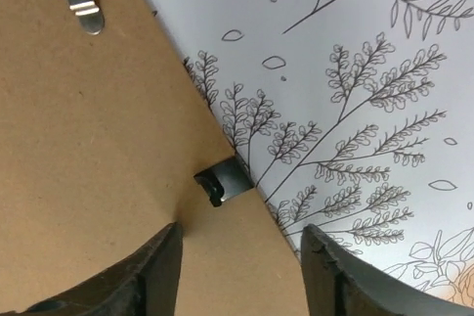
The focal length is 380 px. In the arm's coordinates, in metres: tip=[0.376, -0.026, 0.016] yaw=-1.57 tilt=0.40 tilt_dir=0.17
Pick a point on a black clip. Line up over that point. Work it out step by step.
Black clip: pixel (223, 179)
Spot straight below the gripper: (241, 225)
Error right in the picture ≈ -0.007 m
Error up in the picture ≈ 0.021 m
Picture right, in the arm's axes = (cos(yaw), sin(yaw)) = (cos(-1.57), sin(-1.57)) = (0.001, -1.000)
Picture up, in the arm's axes = (-sin(yaw), cos(yaw)) = (1.000, 0.001)
Move = error right * picture right + error up * picture up = -0.007 * (0.001, -1.000) + 0.021 * (1.000, 0.001) = (0.021, 0.007) m
New position = tip + move = (0.376, -0.026) + (0.021, 0.007) = (0.397, -0.019) m
Distance to move = sqrt(0.021^2 + 0.007^2) = 0.022 m
Lined up already (within 0.02 m)? 0.022 >= 0.02, so no
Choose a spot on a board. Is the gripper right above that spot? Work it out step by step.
Board: pixel (32, 148)
Spot straight below the gripper: (241, 225)
Error right in the picture ≈ -0.078 m
Error up in the picture ≈ 0.032 m
Picture right, in the arm's axes = (cos(yaw), sin(yaw)) = (cos(-1.57), sin(-1.57)) = (0.001, -1.000)
Picture up, in the arm's axes = (-sin(yaw), cos(yaw)) = (1.000, 0.001)
Move = error right * picture right + error up * picture up = -0.078 * (0.001, -1.000) + 0.032 * (1.000, 0.001) = (0.032, 0.078) m
New position = tip + move = (0.376, -0.026) + (0.032, 0.078) = (0.408, 0.052) m
Distance to move = sqrt(0.032^2 + 0.078^2) = 0.084 m
Lined up (within 0.02 m)? 0.084 >= 0.02, so no
